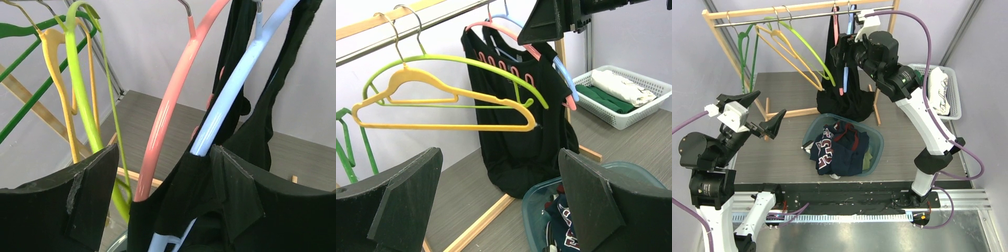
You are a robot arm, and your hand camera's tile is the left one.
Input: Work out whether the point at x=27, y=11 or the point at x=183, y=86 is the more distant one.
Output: The point at x=183, y=86
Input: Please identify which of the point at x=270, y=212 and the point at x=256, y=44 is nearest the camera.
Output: The point at x=270, y=212
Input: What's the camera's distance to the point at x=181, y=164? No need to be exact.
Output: 14 cm
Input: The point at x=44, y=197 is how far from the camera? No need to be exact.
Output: 6 cm
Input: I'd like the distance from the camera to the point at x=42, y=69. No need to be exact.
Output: 64 cm
